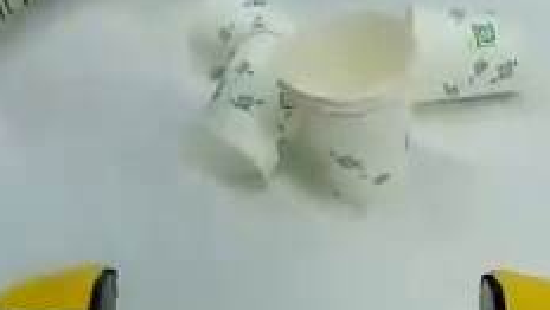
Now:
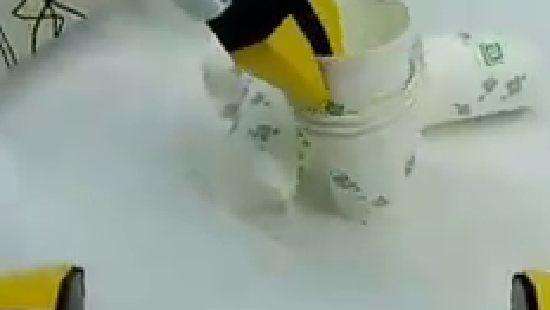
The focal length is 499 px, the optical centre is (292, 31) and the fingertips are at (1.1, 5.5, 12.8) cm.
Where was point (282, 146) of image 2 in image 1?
[264, 117]
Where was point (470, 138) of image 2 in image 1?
[457, 119]
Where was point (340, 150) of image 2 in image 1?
[326, 128]
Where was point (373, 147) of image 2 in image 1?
[359, 129]
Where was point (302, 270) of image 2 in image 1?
[282, 245]
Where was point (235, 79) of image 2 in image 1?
[222, 43]
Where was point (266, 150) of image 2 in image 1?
[248, 120]
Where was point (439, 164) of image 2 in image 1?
[425, 144]
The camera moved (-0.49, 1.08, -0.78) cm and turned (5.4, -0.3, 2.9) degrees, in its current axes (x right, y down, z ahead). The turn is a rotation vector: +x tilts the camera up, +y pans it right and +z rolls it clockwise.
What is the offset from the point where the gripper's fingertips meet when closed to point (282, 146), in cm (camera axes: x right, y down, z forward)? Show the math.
In image 1: (264, 117)
Lens distortion: small
Without the rotation = (264, 117) rotated by (-5.4, 0.3, -2.9) degrees = (272, 168)
Parallax in y = 168 − 146 = 22 px
Pixels from centre = 168 − 31 = 137 px
Depth = (focal length × move down − pixels from centre × move ahead) / parallax = (499 × 1.08 − 137 × (-0.78)) / 22 = (538.92 − (-106.86)) / 22 = 645.78 / 22 = 29.4 cm
Right of the camera ≈ -0.6 cm
Down from the camera ≈ 7.0 cm
From the fingertips = (right, down, depth) − fingertips = (-0.6, 7.0, 29.4) − (1.1, 5.5, 12.8) = (-1.7, 1.5, 16.6) cm
Would closing now pinch that exact spot? no
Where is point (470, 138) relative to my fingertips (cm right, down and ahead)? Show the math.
In image 1: (457, 119)
Lens distortion: too large to triangulate
Estimated depth ≈ 33.5 cm
Right of the camera ≈ 12.7 cm
Down from the camera ≈ 7.7 cm
From the fingertips = (right, down, depth) − fingertips = (12.7, 7.7, 33.5) − (1.1, 5.5, 12.8) = (11.6, 2.2, 20.7) cm
Would closing now pinch that exact spot? no
